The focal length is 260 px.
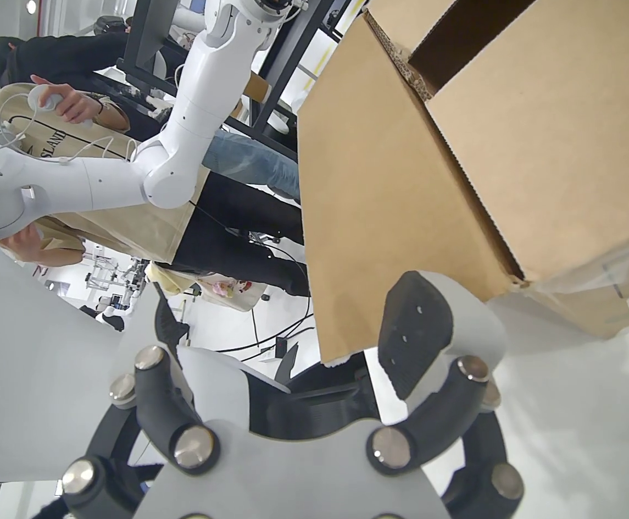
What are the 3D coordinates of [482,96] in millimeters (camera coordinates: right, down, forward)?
(72, -70, 111)

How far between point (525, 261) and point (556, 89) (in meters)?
0.063

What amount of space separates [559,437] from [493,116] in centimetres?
21.8

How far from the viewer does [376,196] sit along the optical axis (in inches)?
6.20

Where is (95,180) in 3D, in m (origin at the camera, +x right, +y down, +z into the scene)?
(-0.370, -0.129, 0.414)

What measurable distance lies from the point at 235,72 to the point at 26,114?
630 mm

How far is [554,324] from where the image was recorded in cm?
19.7

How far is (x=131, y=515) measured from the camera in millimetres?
54

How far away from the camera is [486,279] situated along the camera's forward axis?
0.338 feet

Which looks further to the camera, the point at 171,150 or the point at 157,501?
the point at 171,150

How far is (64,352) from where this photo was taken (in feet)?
0.970

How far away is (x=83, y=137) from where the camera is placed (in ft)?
2.093

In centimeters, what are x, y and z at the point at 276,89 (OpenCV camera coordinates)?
(-10.6, -44.5, 68.1)

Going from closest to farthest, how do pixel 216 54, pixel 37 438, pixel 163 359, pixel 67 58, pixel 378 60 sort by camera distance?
pixel 163 359
pixel 378 60
pixel 37 438
pixel 216 54
pixel 67 58

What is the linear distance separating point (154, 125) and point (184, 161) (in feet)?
1.676

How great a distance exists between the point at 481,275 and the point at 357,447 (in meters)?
0.082

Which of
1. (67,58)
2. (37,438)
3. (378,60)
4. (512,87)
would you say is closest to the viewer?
(512,87)

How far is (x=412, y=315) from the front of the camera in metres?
0.091

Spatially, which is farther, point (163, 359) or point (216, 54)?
point (216, 54)

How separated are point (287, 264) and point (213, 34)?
85.3 centimetres

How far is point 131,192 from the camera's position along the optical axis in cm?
45.8

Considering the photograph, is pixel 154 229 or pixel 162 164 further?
pixel 154 229

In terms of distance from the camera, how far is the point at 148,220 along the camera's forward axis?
29.72 inches
